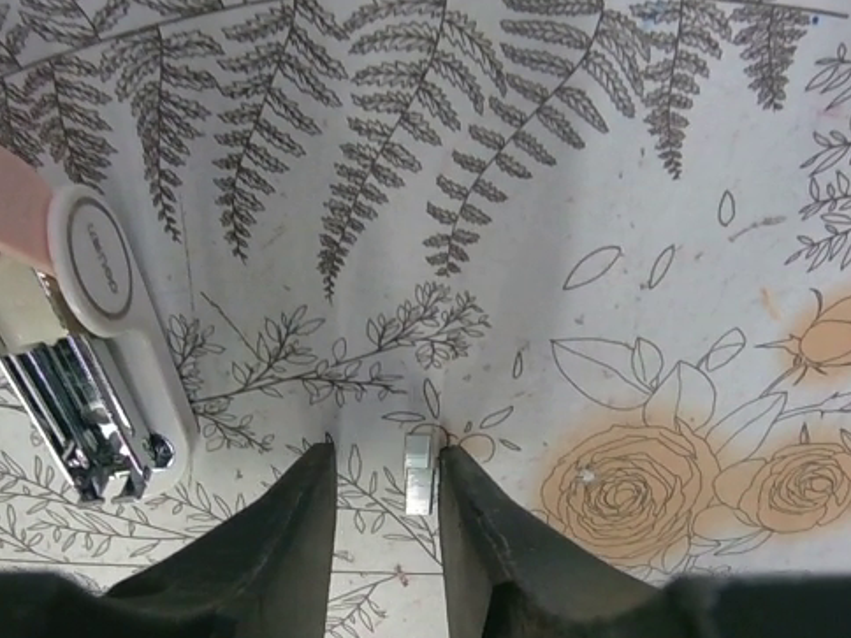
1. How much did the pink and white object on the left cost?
I can't tell its price from the photo.
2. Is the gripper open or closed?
The gripper is open, with a gap between its two fingers.
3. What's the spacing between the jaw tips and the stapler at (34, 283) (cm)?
7.6cm
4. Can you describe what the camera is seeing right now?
The camera looks at a pale surface printed with line drawings of ferns, leafy sprigs and orange-tinted flowers. A pink and white stapler with shiny metal parts is at the left. Two dark gripper fingers come in from the bottom, with a small silvery piece between them.
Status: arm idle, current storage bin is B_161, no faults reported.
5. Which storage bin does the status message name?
Bin B_161
